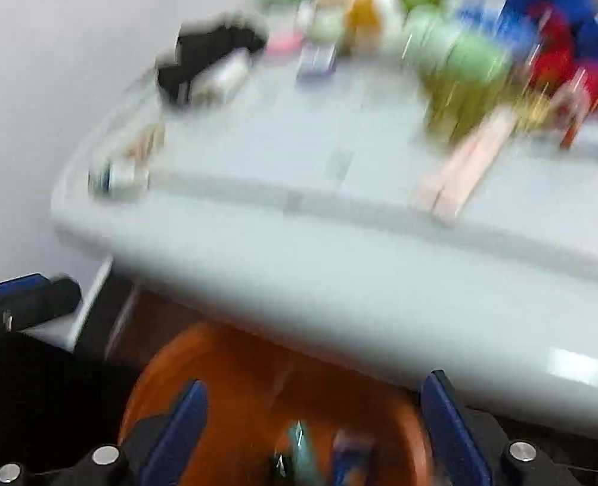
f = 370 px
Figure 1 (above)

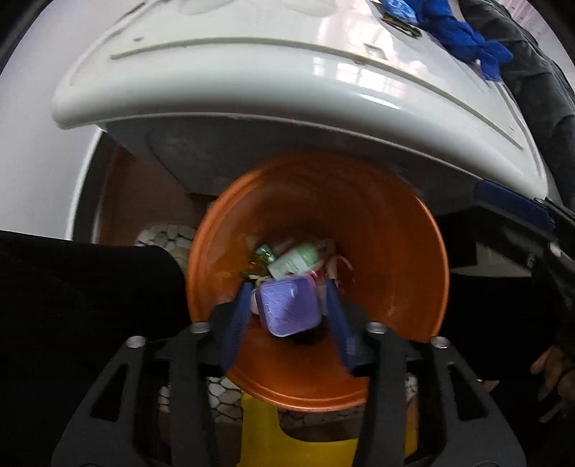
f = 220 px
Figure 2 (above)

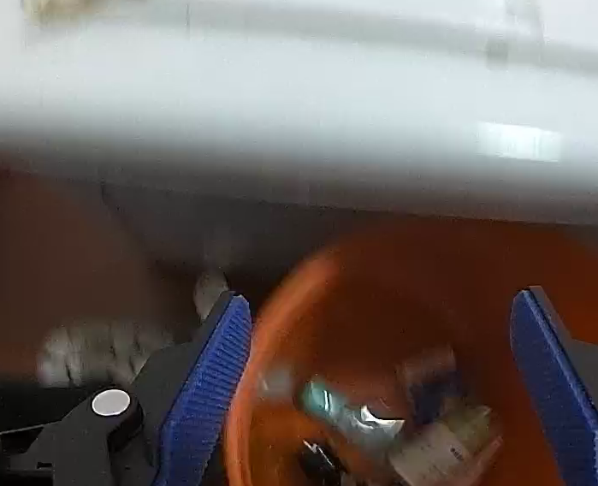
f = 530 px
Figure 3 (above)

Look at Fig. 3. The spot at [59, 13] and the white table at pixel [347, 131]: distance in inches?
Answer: 5.9
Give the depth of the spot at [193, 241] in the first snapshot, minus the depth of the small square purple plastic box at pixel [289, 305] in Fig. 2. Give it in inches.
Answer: 4.3
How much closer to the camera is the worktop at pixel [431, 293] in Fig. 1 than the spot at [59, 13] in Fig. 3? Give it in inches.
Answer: 2.1
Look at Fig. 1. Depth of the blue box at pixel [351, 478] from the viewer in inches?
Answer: 14.9
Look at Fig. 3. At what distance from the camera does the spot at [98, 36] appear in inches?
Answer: 8.3
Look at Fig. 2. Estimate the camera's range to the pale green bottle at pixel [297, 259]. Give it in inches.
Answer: 14.3
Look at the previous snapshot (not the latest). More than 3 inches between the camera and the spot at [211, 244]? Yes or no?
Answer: yes
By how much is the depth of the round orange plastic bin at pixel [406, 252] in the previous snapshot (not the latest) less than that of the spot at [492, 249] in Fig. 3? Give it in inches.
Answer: 2.8
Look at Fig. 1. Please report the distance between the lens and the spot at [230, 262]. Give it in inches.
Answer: 8.1
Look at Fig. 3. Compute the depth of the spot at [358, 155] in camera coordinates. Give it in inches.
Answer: 7.5
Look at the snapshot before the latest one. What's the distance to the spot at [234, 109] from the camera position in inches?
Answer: 4.5
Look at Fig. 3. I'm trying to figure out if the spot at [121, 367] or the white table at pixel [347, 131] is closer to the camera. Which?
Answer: white table at pixel [347, 131]
